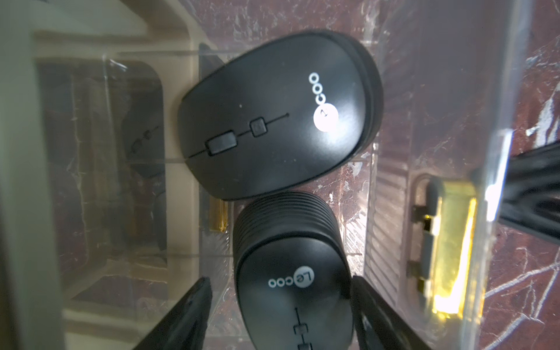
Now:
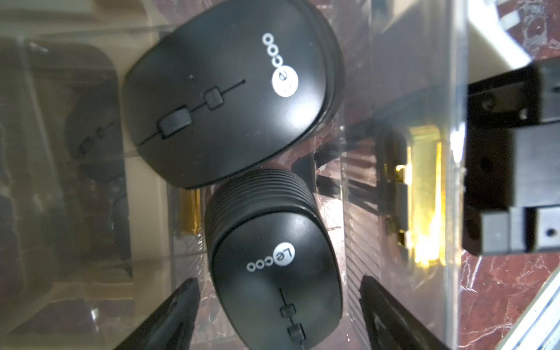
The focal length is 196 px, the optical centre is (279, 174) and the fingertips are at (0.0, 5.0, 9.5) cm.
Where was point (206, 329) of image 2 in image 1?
[226, 325]
